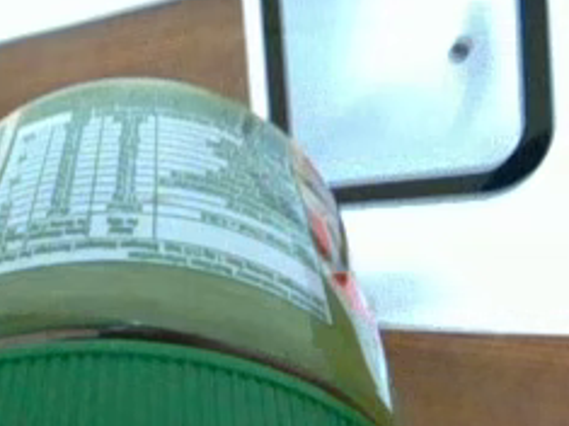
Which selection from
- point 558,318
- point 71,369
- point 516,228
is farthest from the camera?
point 558,318

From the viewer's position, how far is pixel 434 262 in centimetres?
20.9

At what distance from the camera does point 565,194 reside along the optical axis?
19.2 cm

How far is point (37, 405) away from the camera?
0.061 m

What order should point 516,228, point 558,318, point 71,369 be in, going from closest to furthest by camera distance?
point 71,369, point 516,228, point 558,318

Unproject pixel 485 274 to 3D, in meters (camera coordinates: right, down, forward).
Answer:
(0.047, 0.016, 0.207)

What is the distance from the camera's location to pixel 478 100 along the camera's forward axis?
0.200m

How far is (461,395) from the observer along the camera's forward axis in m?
0.255

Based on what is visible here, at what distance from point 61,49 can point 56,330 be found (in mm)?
372

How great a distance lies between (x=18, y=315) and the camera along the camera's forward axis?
0.071 meters

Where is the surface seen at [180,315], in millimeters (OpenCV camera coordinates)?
(-10, 10, 73)

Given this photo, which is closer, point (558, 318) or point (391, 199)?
point (391, 199)

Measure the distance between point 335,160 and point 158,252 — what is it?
0.464 feet

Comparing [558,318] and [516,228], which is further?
[558,318]

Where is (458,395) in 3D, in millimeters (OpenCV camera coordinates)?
(52, 57, 256)

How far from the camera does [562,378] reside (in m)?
0.244

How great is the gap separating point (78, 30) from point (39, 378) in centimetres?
37.5

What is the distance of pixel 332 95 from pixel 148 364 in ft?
0.521

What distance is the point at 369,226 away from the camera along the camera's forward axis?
0.702ft

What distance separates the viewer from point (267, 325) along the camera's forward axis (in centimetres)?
7.7

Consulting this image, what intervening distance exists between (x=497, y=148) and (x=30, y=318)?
148 mm

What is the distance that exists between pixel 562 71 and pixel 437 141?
0.098ft

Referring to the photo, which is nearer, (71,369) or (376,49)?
(71,369)
